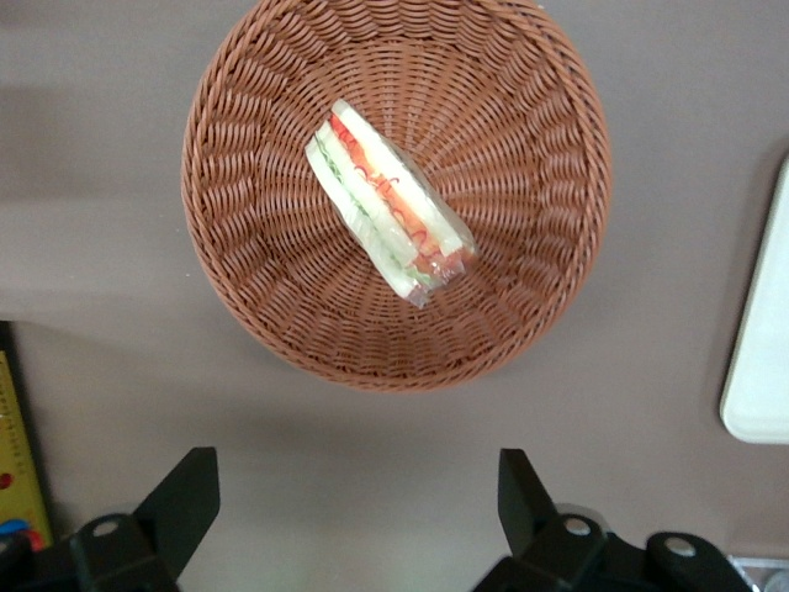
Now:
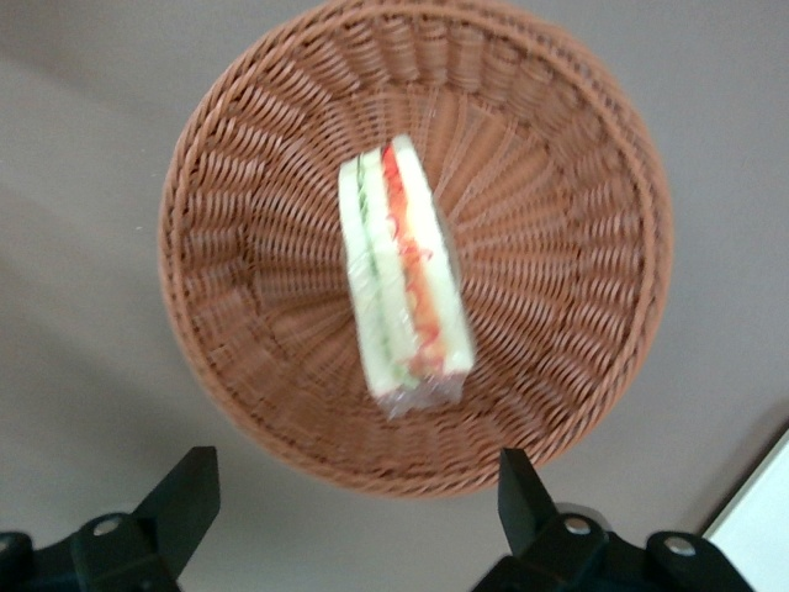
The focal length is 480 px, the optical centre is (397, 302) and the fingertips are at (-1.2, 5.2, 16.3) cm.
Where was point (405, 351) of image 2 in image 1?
[409, 256]
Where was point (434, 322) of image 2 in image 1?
[420, 225]
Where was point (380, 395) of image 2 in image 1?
[406, 295]
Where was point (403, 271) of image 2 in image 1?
[384, 201]
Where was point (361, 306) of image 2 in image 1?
[365, 241]
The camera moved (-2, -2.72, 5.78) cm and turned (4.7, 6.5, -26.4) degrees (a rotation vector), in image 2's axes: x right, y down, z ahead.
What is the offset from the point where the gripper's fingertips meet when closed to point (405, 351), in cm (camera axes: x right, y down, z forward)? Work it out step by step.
Same point in image 1: (409, 256)
Lens distortion: small
Corrected for the turn = (409, 256) rotated by (-4.7, -6.5, 26.4) degrees = (367, 292)
Parallax in y = 292 - 351 = -59 px
Pixels from centre = 292 - 302 = -10 px
Depth = (focal length · move down - pixels from centre · move ahead) / parallax = (480 · (-2.72) - (-10) · 5.78) / (-59) = (-1305.6 - (-57.8)) / (-59) = -1247.8 / (-59) = 21.1 cm
Right of the camera = (x - centre x) · depth / focal length = (405 - 397) · 21.1 / 480 = 0.4 cm
Down from the camera = (y - centre y) · depth / focal length = (351 - 302) · 21.1 / 480 = 2.2 cm
Offset = (right, down, depth) - fingertips = (0.4, 2.2, 21.1) - (-1.2, 5.2, 16.3) = (1.6, -3.0, 4.8) cm
Between the fingers? no
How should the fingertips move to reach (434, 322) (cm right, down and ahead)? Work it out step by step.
Same point in image 1: (420, 225)
Lens distortion: small
Corrected for the turn = (420, 225) rotated by (-4.7, -6.5, 26.4) degrees = (390, 270)
Parallax in y = 270 - 322 = -52 px
Pixels from centre = 270 - 302 = -32 px
Depth = (focal length · move down - pixels from centre · move ahead) / parallax = (480 · (-2.72) - (-32) · 5.78) / (-52) = (-1305.6 - (-184.96)) / (-52) = -1120.64 / (-52) = 21.6 cm
Right of the camera = (x - centre x) · depth / focal length = (434 - 397) · 21.6 / 480 = 1.7 cm
Down from the camera = (y - centre y) · depth / focal length = (322 - 302) · 21.6 / 480 = 0.9 cm
Offset = (right, down, depth) - fingertips = (1.7, 0.9, 21.6) - (-1.2, 5.2, 16.3) = (2.9, -4.3, 5.3) cm
Between the fingers? no
